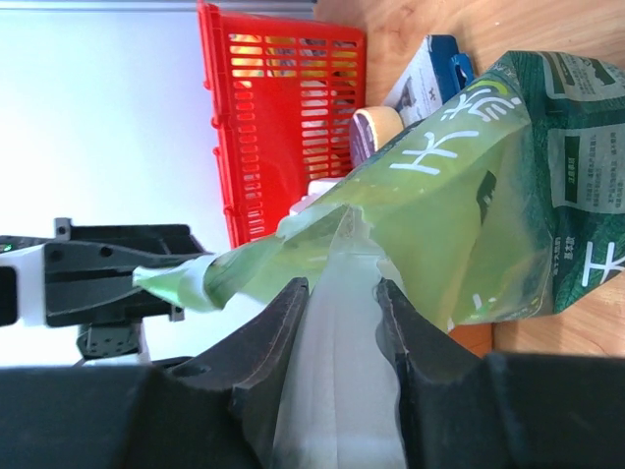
Operator: Compare pixel (374, 55) with pixel (115, 125): which one is closer to the camera? Answer in a sentence.
Robot: The nearer one is pixel (374, 55).
Operator: For this image, determine the depth of pixel (243, 316). Report lengths in centimeters. Tell me briefly.
Robot: Depth: 107.1 cm.
Operator: Guess how far pixel (148, 204) is from the lens. Report lengths in centimeters. Tell me briefly.
Robot: 97.4 cm or so.
Operator: Is the distance from the camera to pixel (207, 29) greater than the distance to pixel (279, 217)? (Y/N)
Robot: N
Operator: Depth of pixel (7, 300) from the viewer (centimeters)? Tell me briefly.
Robot: Close to 29.6 cm.
